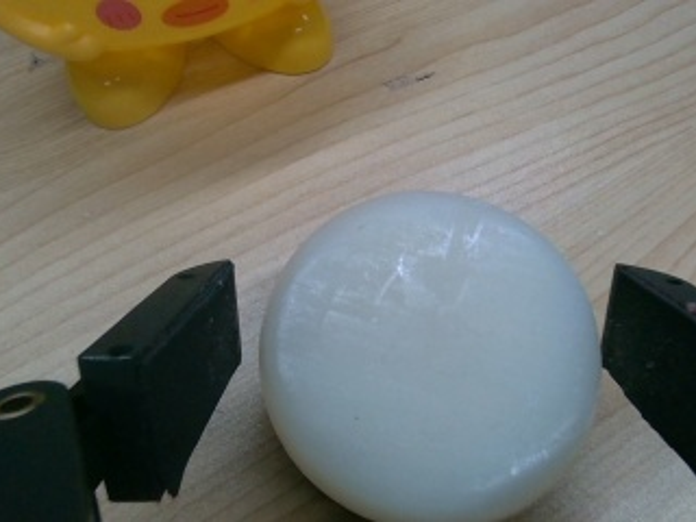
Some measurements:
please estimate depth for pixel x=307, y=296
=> about 90mm
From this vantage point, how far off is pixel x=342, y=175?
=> about 145mm
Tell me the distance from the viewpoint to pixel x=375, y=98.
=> about 159mm
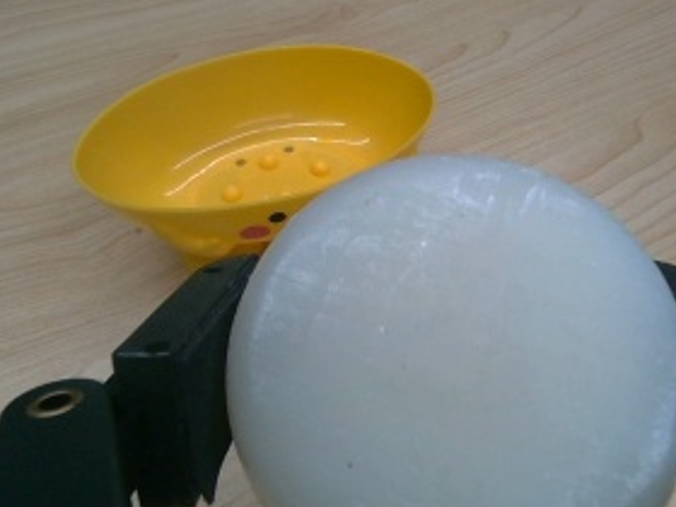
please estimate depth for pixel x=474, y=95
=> about 281mm
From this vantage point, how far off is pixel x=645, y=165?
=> about 255mm
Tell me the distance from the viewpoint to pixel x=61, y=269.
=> about 216mm
